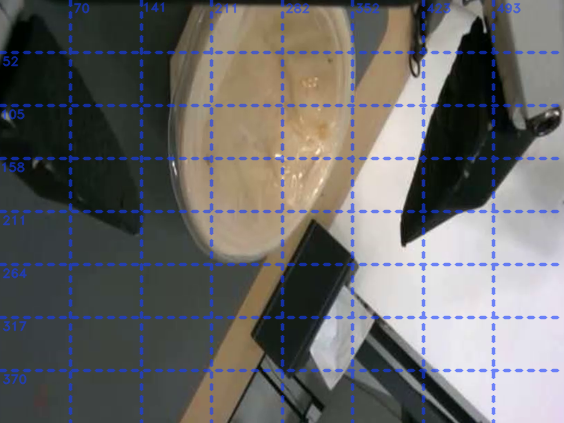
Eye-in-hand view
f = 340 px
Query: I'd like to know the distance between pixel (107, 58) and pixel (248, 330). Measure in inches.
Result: 17 inches or so.
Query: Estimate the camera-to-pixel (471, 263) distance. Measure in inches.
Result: About 25 inches from the camera.
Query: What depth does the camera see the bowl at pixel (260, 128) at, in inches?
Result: I'd estimate 11 inches.
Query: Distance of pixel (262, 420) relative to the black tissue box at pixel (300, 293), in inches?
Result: ~99 inches
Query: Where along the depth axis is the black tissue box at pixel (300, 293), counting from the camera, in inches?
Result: Depth: 23 inches.
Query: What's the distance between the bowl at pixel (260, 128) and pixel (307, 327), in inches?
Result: Somewhere around 14 inches.
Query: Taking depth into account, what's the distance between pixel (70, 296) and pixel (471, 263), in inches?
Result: 26 inches or so.
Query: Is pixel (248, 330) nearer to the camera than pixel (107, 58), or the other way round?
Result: Pixel (107, 58) is nearer the lens.
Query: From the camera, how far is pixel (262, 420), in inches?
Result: Approximately 109 inches.
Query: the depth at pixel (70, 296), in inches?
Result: 9 inches, roughly.
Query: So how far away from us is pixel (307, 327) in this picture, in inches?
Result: Roughly 22 inches from the viewpoint.
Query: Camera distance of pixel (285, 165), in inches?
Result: About 12 inches from the camera.
